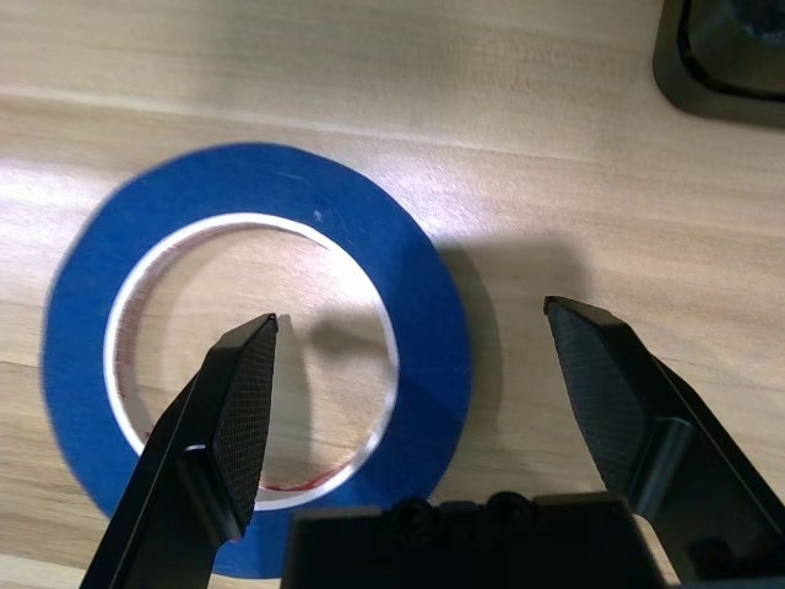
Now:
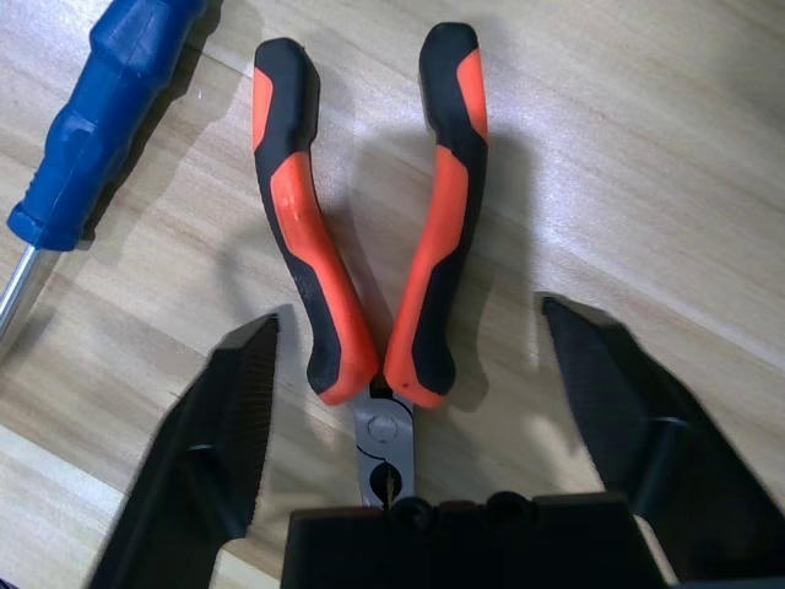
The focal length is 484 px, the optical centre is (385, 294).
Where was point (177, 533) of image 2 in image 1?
on the gripper
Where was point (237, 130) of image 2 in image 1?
out of view
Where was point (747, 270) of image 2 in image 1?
[120, 26]
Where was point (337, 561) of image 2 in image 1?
on the gripper
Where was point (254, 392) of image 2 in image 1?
on the gripper
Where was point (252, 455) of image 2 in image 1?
on the gripper
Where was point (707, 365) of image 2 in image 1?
[126, 117]
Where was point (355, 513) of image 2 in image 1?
on the gripper
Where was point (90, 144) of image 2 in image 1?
out of view
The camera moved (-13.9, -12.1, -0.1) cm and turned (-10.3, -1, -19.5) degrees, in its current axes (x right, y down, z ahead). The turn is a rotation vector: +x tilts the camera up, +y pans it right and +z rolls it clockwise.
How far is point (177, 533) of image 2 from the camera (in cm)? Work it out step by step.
Same point in image 1: it moves with the camera, so can't triangulate
Depth ≈ 7.4 cm
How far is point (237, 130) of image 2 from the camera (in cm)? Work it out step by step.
Same point in image 1: out of view, so can't triangulate
Depth ≈ 13.7 cm
